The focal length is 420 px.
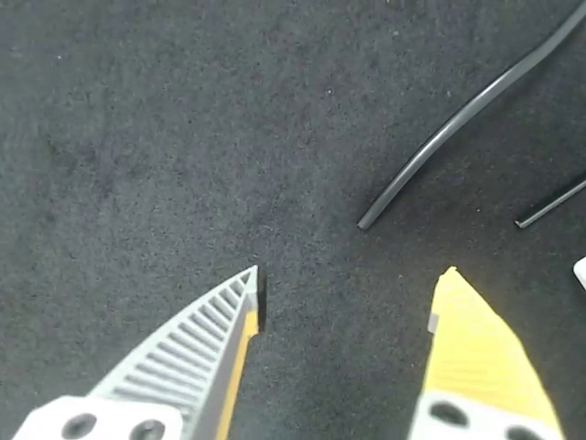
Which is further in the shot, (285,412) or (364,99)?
(285,412)

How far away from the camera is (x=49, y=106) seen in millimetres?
175

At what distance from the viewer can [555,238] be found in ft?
0.553

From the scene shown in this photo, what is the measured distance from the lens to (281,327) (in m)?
0.187

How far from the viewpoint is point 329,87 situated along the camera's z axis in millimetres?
163

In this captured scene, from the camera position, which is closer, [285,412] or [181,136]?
[181,136]

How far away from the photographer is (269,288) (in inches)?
7.23

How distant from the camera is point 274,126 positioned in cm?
16.8

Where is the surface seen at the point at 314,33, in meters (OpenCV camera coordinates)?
(0.012, -0.069, 0.159)

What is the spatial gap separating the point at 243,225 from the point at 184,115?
5.1cm

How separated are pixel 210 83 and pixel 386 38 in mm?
70

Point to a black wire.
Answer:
(366,221)

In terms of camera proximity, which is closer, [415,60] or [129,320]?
[415,60]

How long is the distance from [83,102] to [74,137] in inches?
0.61

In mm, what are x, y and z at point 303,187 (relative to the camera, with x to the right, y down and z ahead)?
(9, -11, 172)

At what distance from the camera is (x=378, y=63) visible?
159mm

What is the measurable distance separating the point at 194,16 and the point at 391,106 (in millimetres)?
84

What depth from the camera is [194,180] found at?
17.6cm
